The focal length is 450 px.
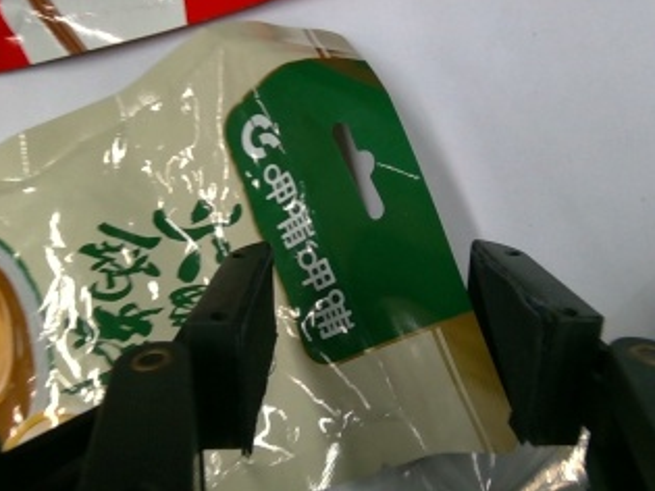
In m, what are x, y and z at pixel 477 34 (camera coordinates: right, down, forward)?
(0.043, -0.060, 0.128)

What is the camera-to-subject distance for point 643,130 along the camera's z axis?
0.375 ft

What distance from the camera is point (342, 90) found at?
0.107 metres

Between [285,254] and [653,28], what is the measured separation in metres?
0.115

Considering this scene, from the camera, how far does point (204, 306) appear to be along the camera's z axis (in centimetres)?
7.6

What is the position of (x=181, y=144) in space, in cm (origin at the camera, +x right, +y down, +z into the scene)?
(-4.3, -2.9, 13.2)

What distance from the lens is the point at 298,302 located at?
0.109m

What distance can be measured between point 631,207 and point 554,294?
0.059 m

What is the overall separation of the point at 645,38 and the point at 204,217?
0.421 ft

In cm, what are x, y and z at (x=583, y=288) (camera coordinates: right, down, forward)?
(6.3, 1.1, 11.1)

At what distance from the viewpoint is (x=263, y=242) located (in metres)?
0.116

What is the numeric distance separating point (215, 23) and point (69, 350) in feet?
0.350

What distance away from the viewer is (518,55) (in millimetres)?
124

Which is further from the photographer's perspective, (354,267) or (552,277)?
(354,267)

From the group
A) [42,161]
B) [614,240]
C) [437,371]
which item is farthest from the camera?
[42,161]

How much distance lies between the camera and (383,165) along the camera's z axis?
9.8 cm

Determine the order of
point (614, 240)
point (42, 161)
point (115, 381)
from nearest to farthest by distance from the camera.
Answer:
point (115, 381) → point (614, 240) → point (42, 161)

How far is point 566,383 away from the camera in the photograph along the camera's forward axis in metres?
0.067

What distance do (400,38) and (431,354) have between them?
0.092 metres

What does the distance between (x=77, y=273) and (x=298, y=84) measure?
80 mm

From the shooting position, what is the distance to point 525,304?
7.1cm

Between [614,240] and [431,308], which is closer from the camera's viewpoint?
[431,308]

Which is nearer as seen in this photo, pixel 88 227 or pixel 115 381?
pixel 115 381
